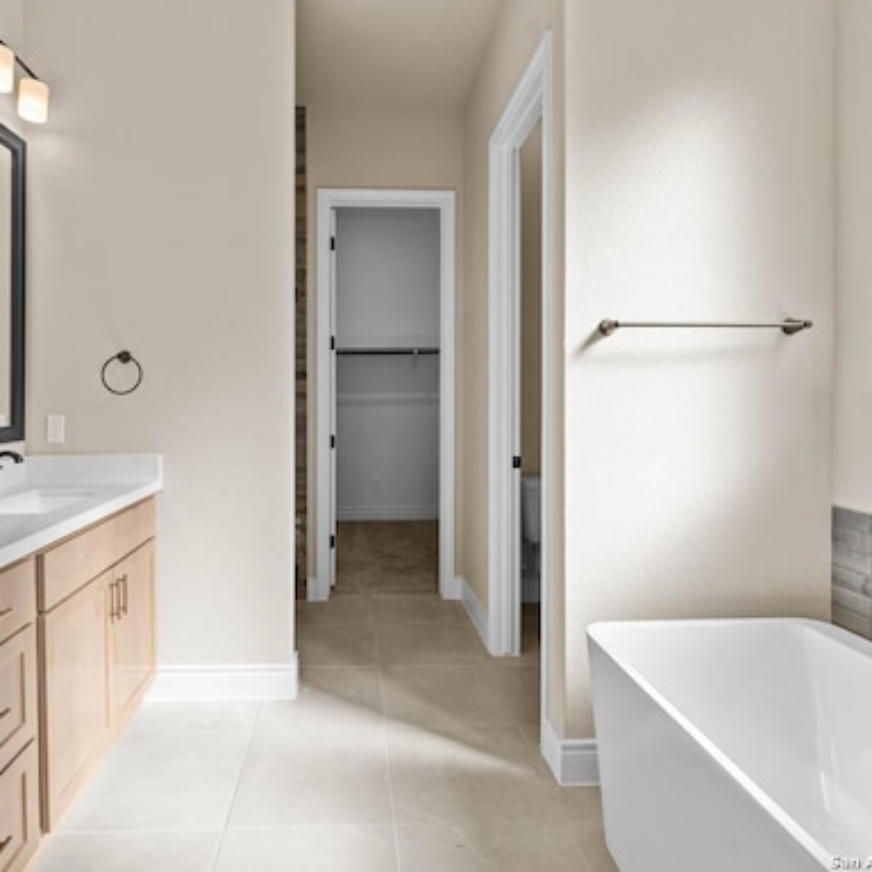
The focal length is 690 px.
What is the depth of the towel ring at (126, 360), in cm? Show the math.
Opposite edges: (126, 350), (129, 394)
True size ≈ 17.2 cm
Apparent size = √((129 - 126)² + (394 - 350)²) = 44 px
Distance from the camera = focal length × true size / apparent size = 690 × 17.2 / 44 = 269.7 cm
